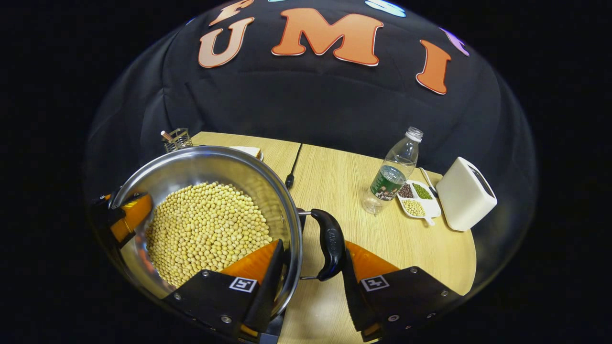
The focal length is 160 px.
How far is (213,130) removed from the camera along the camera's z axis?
56.9 centimetres

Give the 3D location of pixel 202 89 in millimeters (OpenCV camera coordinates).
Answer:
(-422, -393, 410)

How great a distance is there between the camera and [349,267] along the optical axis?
90mm

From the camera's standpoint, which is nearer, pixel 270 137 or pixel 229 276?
pixel 229 276

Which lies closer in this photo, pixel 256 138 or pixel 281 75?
pixel 281 75

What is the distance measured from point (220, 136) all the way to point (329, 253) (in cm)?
59.5

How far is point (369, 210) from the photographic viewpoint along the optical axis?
319 millimetres

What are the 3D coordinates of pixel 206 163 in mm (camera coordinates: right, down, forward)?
(-148, -20, 192)

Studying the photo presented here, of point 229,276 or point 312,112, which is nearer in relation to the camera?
point 229,276

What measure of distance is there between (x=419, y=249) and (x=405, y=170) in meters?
0.21

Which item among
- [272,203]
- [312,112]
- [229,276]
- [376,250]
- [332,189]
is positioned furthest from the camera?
[312,112]

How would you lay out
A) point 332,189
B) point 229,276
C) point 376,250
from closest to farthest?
point 229,276 → point 376,250 → point 332,189

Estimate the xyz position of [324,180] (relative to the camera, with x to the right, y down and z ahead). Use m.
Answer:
(0.045, 0.014, 0.390)

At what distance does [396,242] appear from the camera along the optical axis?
258 mm

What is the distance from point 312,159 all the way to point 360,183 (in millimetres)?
163

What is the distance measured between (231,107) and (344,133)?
0.44m

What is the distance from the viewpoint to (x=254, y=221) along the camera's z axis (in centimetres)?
17.5

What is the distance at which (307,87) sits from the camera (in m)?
0.41

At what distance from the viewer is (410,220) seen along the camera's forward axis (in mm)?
303

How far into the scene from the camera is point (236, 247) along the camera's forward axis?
0.481 feet

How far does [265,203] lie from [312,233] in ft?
0.45

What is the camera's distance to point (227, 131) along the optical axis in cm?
56.4

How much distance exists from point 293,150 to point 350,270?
44.3cm
